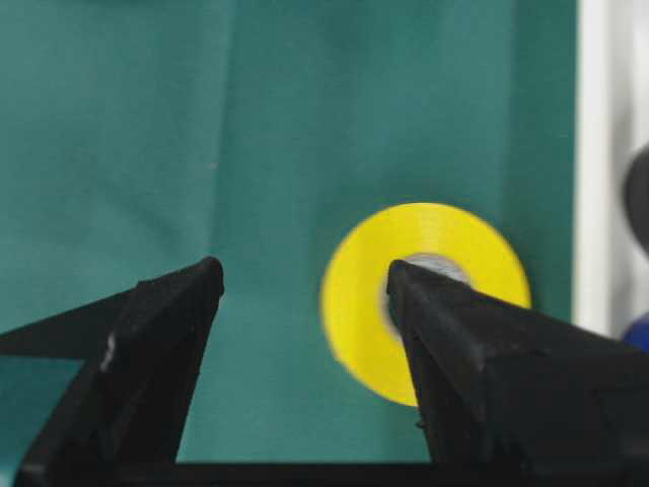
1. Where along the depth axis is the spot at pixel (329,373), counting from the camera?
(1) 253 millimeters
(2) 151 millimeters
(1) 253 millimeters
2. How far apart, point to point, are the yellow roll at pixel (365,305) and the spot at pixel (375,36)?
(1) 192 millimeters
(2) 115 millimeters
(3) 321 millimeters
(2) 115 millimeters
3. How far is the yellow roll at pixel (365,305) from where the picture was taken?
(1) 418 millimeters
(2) 240 millimeters
(2) 240 millimeters
4. What distance is the spot at pixel (489,219) from the camera at?
(1) 648 millimeters
(2) 415 millimeters
(3) 170 millimeters
(4) 266 millimeters
(4) 266 millimeters
5. Camera-to-spot at pixel (375,36) range?
(1) 501 millimeters
(2) 275 millimeters
(3) 150 millimeters
(2) 275 millimeters
6. How far back from the spot at pixel (151,389) is the spot at pixel (416,70) along the optical axis?
(1) 288 millimeters
(2) 150 millimeters
(3) 1061 millimeters
(4) 553 millimeters
(2) 150 millimeters
7. Of the spot at pixel (193,343) and the spot at pixel (493,174), which has the smaller depth?
(1) the spot at pixel (493,174)
(2) the spot at pixel (193,343)
(2) the spot at pixel (193,343)
